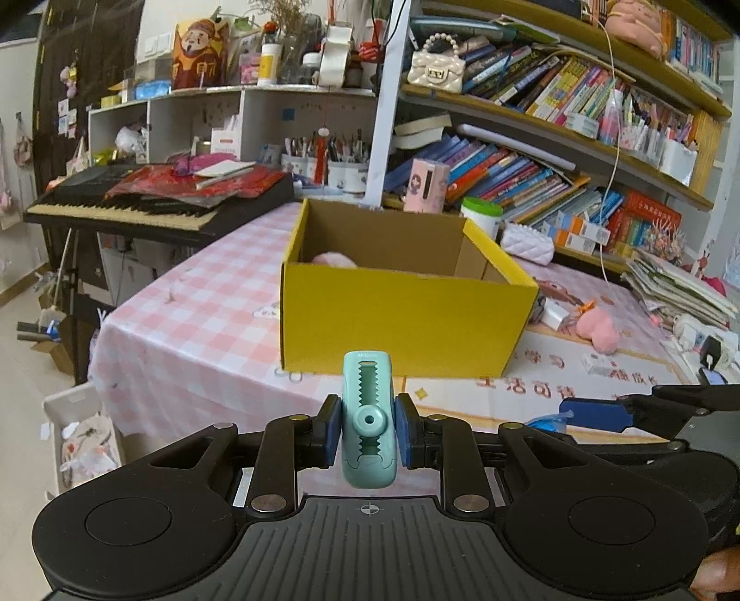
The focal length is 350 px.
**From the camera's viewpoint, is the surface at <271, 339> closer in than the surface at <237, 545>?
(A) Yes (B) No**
(B) No

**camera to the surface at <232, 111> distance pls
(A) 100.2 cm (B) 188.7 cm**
(A) 100.2 cm

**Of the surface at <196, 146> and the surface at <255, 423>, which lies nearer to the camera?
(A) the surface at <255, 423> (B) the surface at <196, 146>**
(A) the surface at <255, 423>

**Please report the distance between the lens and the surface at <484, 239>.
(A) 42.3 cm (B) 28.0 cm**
(A) 42.3 cm

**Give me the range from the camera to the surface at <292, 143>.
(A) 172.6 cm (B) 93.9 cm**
(B) 93.9 cm

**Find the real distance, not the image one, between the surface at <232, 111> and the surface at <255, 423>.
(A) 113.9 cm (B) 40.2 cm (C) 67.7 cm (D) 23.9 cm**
(A) 113.9 cm

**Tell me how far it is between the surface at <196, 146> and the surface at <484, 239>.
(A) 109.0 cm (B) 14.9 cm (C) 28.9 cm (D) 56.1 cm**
(A) 109.0 cm

